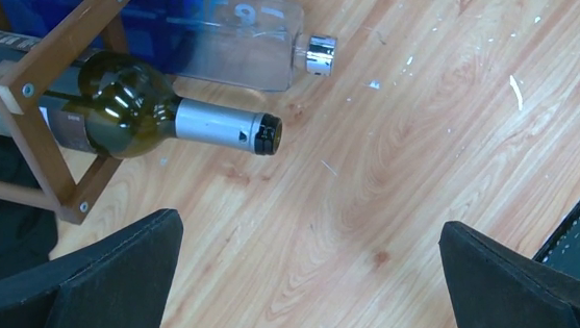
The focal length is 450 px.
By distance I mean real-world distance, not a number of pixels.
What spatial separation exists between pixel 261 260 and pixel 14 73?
0.960 feet

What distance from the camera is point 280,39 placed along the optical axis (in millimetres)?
360

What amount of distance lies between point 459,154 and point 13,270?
1.603 ft

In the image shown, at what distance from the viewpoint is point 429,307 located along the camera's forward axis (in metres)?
0.44

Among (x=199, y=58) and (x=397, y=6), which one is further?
(x=397, y=6)

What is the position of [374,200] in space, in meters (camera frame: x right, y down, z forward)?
(0.085, 0.037, 0.448)

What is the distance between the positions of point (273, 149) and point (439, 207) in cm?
21.5

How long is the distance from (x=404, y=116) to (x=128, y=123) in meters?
0.26

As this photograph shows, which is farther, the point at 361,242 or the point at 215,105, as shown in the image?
the point at 361,242

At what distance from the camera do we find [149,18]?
0.37m

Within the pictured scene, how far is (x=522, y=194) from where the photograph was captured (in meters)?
0.42

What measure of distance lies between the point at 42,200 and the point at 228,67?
173 mm

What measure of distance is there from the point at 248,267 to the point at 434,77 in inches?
10.59

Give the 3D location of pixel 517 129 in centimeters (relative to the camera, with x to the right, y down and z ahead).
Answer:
(22.0, -3.3, 42.3)

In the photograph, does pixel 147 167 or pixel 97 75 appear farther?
pixel 147 167

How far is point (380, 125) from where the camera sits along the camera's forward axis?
0.45 m

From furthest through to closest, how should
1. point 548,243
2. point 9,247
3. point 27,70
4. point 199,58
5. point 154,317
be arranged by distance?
point 9,247 > point 548,243 > point 199,58 > point 27,70 > point 154,317

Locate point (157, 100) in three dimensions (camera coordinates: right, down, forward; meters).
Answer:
(-0.089, -0.043, 0.307)

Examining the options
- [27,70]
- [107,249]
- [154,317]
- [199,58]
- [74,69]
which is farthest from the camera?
[199,58]

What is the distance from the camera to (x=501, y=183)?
1.402 feet

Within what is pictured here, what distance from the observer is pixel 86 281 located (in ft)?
0.30

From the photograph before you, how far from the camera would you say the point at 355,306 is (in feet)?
1.49

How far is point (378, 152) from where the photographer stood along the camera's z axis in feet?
1.46
